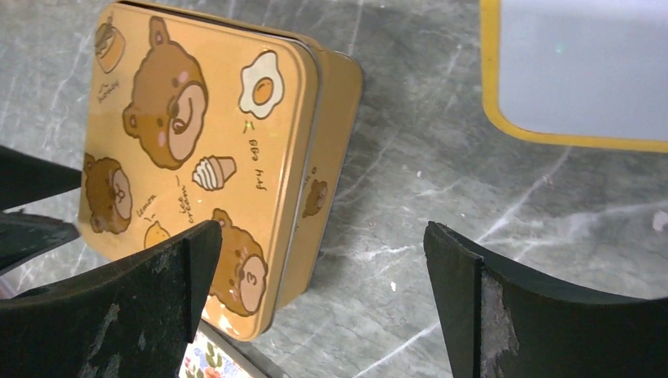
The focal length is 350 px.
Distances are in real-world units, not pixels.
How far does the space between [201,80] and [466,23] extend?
0.150 metres

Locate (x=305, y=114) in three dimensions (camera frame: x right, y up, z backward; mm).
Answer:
(-14, 36, -171)

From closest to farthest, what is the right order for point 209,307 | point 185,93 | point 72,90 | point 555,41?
point 555,41, point 185,93, point 209,307, point 72,90

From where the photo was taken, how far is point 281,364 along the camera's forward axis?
286 mm

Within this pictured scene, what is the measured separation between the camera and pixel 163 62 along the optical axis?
21.1 cm

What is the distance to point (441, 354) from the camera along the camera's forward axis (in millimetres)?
220

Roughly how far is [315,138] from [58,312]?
0.138 m

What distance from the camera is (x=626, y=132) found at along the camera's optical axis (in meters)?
0.139

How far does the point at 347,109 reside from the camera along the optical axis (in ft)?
0.691

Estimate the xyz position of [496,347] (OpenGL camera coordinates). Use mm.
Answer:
(39, -38, -84)

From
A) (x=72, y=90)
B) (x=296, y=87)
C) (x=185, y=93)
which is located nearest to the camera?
(x=296, y=87)

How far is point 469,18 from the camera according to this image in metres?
0.188

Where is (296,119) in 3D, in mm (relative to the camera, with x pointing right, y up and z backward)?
(-18, 33, -169)

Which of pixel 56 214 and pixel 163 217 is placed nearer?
pixel 163 217

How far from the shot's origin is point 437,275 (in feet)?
0.427

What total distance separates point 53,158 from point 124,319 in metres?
0.454

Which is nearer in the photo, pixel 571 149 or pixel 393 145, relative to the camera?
pixel 571 149

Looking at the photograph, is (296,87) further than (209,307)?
No

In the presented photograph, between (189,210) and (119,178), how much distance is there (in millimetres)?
71

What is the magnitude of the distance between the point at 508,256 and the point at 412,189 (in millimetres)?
65

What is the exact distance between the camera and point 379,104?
8.61 inches

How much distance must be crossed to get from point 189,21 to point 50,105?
33.4 cm

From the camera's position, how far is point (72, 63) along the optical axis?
14.90 inches
